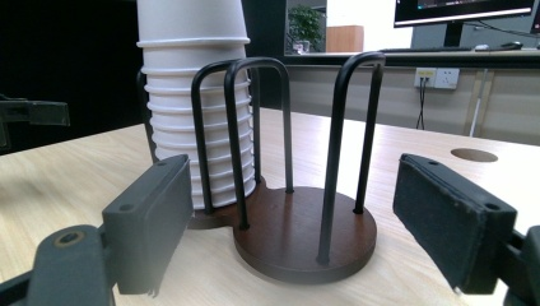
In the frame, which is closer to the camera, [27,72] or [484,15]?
[27,72]

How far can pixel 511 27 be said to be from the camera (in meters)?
1.339

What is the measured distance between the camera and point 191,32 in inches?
7.52

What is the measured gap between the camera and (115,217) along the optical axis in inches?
2.47

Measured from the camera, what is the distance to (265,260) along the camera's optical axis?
0.176 meters

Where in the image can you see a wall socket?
(437,77)

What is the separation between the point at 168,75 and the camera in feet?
0.645

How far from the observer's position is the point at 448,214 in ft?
0.247

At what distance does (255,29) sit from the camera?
1.326 m

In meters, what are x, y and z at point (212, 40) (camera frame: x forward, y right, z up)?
(0.193, -0.040, 0.079)

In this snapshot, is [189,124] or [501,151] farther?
[501,151]

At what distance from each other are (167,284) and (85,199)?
16.7cm

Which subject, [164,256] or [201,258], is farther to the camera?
[201,258]

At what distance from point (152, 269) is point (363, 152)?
0.169m

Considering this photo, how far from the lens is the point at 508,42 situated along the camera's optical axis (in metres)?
1.360

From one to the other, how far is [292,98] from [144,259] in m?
1.709

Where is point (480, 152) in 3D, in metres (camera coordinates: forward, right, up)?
(0.365, 0.281, 0.000)

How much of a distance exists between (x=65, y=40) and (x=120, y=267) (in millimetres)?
951
